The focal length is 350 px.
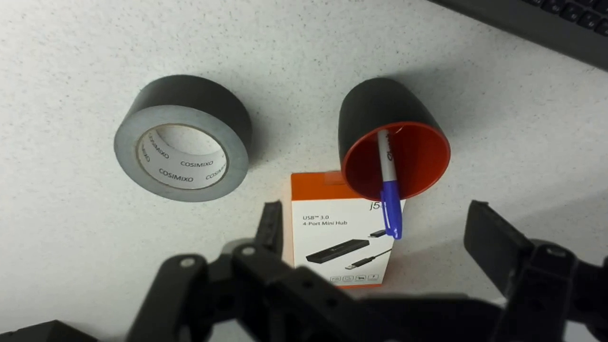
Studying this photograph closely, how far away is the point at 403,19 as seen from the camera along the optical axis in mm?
290

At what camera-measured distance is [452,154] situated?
1.297 feet

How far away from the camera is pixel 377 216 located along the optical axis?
39.6cm

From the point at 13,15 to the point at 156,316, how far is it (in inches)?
12.31

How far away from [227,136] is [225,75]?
6.0cm

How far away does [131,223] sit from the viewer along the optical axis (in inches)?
17.93

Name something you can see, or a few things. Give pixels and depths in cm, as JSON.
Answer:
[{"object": "marker", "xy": [391, 204], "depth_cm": 30.0}]

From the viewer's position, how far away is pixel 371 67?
318mm

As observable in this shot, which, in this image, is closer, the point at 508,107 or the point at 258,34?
the point at 258,34

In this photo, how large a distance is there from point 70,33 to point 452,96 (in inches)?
13.56

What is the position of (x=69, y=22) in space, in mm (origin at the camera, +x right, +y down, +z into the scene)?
(-190, -120, 280)

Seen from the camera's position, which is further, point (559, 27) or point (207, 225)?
point (207, 225)

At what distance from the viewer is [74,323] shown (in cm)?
64.8

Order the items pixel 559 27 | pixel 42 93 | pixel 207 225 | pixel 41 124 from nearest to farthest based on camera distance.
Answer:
1. pixel 559 27
2. pixel 42 93
3. pixel 41 124
4. pixel 207 225

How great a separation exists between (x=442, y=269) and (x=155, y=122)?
486 mm

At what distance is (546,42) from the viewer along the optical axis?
0.953ft

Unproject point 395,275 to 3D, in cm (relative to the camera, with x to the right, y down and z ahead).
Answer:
(14.7, 17.0, 57.4)

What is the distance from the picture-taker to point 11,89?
0.32m
